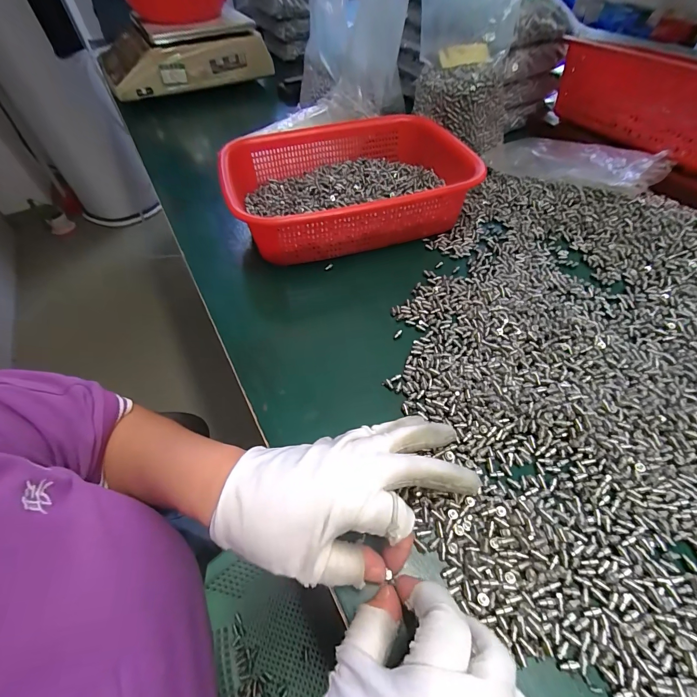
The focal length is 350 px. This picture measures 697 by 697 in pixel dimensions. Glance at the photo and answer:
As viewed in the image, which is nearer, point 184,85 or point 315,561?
point 315,561

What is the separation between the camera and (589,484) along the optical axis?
0.799ft

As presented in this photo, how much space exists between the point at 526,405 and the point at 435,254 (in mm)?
208

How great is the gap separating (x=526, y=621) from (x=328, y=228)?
1.141ft

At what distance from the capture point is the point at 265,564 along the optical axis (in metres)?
0.198

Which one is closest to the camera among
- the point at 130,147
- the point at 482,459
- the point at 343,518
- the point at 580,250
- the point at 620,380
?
the point at 343,518

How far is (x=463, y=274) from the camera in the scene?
387 mm

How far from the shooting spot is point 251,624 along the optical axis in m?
0.348

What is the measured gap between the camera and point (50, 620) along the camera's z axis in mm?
167

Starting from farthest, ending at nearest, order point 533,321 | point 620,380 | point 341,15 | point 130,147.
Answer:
point 130,147 > point 341,15 > point 533,321 > point 620,380

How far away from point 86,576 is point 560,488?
29.6cm

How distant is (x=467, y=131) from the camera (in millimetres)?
490

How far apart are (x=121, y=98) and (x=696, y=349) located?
1.057 meters

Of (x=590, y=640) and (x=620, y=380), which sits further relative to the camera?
(x=620, y=380)

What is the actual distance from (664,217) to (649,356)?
0.640ft

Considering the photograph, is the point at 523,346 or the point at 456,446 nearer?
the point at 456,446

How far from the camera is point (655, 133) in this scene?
0.453m

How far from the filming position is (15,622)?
0.157 meters

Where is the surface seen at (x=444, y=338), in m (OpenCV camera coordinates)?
(0.090, -0.010, 0.330)

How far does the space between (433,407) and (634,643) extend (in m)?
0.170

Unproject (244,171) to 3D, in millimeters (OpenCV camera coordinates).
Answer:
(-142, -244, 481)

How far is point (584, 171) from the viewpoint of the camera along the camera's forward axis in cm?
43.0

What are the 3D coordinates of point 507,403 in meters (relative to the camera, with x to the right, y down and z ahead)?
(0.124, 0.043, 0.274)
